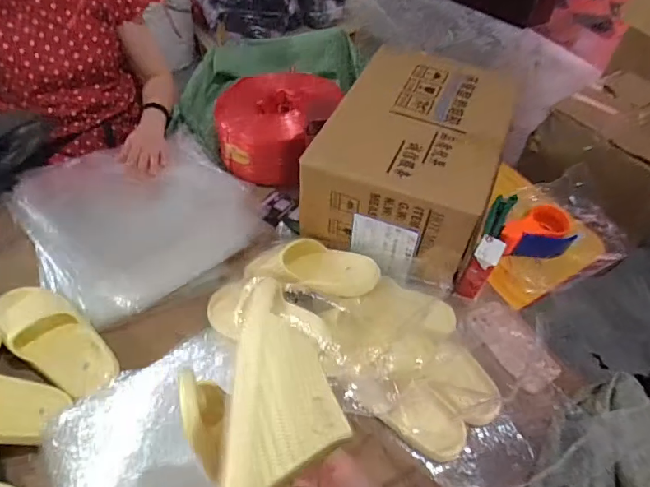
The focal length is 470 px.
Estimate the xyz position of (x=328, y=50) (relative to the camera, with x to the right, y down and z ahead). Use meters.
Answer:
(0.011, -0.564, 1.367)

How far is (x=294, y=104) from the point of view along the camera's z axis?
0.97 m

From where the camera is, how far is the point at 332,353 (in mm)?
604

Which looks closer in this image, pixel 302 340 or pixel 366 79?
pixel 302 340

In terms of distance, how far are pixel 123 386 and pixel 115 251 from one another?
252mm

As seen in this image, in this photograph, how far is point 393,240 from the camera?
74.4 centimetres

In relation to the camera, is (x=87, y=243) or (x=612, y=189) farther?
(x=612, y=189)

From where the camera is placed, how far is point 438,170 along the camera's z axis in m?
0.70

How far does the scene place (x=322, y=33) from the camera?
1.36 meters

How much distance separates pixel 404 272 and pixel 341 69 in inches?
32.64

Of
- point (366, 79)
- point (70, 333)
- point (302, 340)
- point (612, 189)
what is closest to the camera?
point (302, 340)

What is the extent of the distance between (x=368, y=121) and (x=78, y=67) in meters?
0.68

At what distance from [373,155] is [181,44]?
1758 millimetres

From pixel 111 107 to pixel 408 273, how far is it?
0.80 meters

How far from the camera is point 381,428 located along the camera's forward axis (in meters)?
0.67

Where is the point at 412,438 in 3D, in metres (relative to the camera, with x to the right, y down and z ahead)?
(0.120, 0.265, 0.638)

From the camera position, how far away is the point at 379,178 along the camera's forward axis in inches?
27.08

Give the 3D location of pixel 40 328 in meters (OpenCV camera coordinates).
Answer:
(-0.437, 0.131, 0.719)

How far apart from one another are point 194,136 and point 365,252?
0.50m

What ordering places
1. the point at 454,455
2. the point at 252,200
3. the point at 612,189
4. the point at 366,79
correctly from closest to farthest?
the point at 454,455 → the point at 366,79 → the point at 252,200 → the point at 612,189

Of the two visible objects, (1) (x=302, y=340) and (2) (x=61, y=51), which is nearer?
(1) (x=302, y=340)

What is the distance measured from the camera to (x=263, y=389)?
0.28 m

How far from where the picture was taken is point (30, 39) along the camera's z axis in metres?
0.96
